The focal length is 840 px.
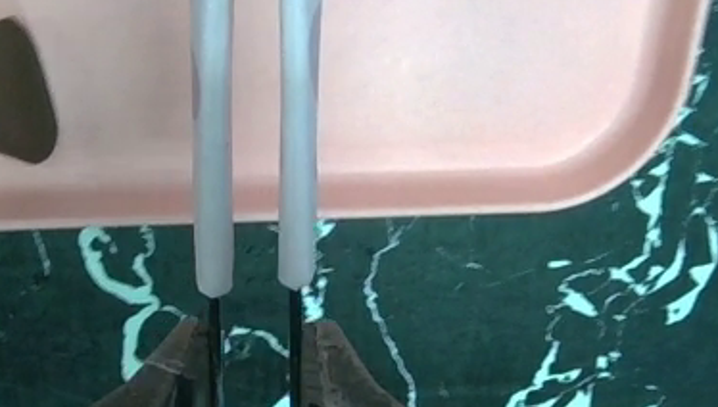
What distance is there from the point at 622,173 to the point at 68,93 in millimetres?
141

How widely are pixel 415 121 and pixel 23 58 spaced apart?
9.7 centimetres

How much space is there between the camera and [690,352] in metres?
0.269

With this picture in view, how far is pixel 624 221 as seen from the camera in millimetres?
244

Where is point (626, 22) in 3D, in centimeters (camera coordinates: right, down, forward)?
(6.6, -4.5, 21.4)

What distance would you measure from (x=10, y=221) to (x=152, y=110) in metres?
0.045

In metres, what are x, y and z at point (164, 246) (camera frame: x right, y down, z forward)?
(-0.054, 0.012, 0.225)

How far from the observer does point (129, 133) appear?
20.7 centimetres

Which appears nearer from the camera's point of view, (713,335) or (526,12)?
(526,12)

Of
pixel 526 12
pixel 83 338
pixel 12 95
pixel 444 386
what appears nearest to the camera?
pixel 12 95

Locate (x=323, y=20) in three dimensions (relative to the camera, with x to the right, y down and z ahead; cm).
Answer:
(-0.9, -4.4, 20.3)

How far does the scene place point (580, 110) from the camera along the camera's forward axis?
22.3 centimetres

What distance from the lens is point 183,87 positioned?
0.669 ft

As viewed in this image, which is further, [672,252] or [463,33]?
[672,252]

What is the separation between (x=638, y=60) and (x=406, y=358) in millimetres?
107

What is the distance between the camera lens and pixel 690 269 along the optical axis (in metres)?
0.255

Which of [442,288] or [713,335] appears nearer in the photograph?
[442,288]

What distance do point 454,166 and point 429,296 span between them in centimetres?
4.3

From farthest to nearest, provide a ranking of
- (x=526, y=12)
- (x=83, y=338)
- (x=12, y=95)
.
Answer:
(x=83, y=338) > (x=526, y=12) > (x=12, y=95)

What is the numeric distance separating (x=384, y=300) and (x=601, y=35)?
0.093 meters

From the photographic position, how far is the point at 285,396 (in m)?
0.254

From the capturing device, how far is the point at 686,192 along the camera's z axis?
24.3 centimetres

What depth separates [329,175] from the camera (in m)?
0.220
